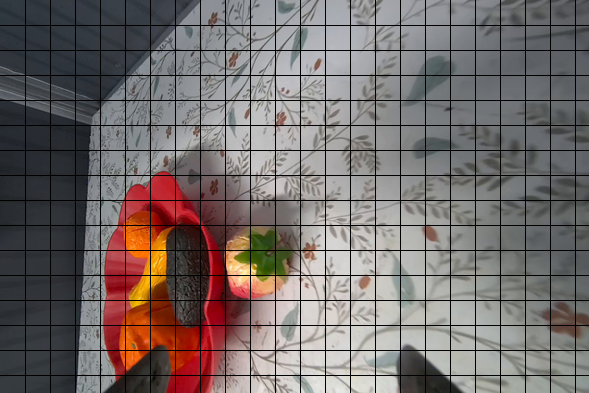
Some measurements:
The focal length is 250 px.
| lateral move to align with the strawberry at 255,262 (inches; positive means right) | -0.7 |
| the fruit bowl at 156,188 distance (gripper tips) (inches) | 9.5 |
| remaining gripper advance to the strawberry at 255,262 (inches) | 3.2 |
